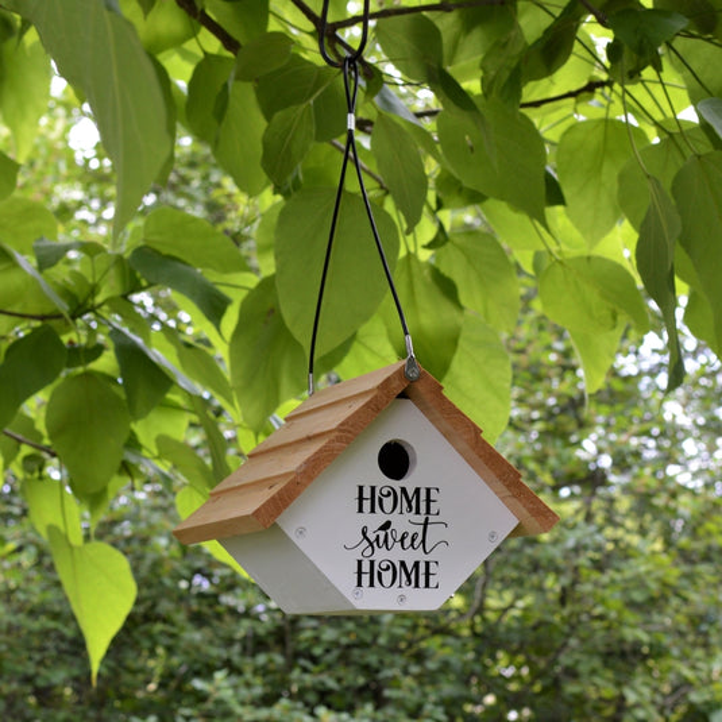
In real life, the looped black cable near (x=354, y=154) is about 20.2cm long.
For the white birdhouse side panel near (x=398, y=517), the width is 10.6cm.
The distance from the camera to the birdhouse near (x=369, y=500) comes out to 81.8cm.
